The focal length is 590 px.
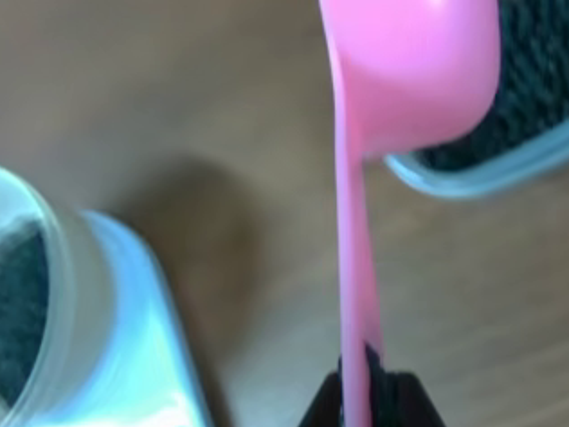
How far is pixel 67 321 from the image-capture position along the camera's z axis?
0.323m

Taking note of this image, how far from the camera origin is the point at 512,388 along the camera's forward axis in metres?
0.299

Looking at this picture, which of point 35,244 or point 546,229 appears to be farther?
point 35,244

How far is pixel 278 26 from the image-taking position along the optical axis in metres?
0.408

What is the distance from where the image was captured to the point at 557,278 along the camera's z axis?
0.973 ft

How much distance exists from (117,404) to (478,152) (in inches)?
10.63

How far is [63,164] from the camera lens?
480 millimetres

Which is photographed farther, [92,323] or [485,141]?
[92,323]

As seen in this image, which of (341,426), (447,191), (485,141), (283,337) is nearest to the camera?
(341,426)

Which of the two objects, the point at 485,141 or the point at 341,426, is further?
the point at 485,141

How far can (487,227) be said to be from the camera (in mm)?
318

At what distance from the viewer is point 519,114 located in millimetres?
285

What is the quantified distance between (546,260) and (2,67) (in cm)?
47.2

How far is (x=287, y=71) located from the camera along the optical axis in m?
0.399

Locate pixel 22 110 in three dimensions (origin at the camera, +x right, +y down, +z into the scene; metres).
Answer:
(-0.212, -0.085, 0.513)

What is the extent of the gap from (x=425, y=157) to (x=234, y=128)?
0.163 meters

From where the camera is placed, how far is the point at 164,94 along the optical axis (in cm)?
44.5

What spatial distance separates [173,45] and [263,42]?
7.8 cm

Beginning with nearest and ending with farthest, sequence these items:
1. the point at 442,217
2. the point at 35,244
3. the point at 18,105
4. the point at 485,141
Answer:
the point at 485,141 → the point at 442,217 → the point at 35,244 → the point at 18,105

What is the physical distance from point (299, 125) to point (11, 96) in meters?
0.275

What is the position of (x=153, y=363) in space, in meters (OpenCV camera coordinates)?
(-0.078, 0.092, 0.381)

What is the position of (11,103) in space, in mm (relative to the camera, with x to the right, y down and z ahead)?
(-224, -93, 521)

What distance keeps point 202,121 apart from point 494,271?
228 mm
